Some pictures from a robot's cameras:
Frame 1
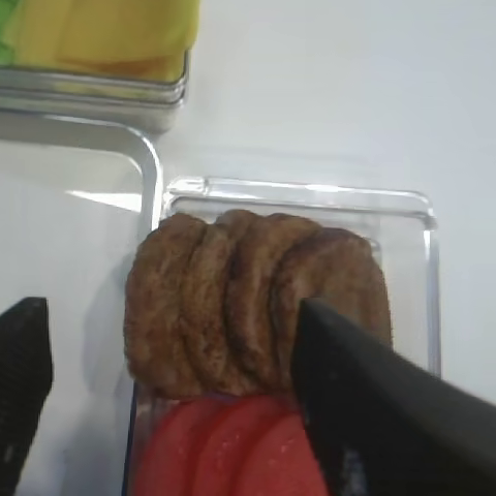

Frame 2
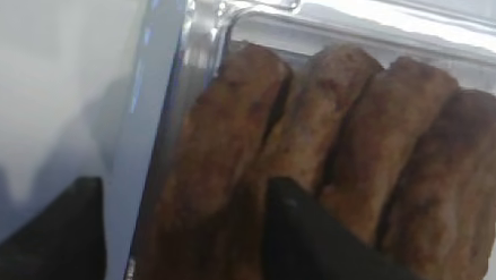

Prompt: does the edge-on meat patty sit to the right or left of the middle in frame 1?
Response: left

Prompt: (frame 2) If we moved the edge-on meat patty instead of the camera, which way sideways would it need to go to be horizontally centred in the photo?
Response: left

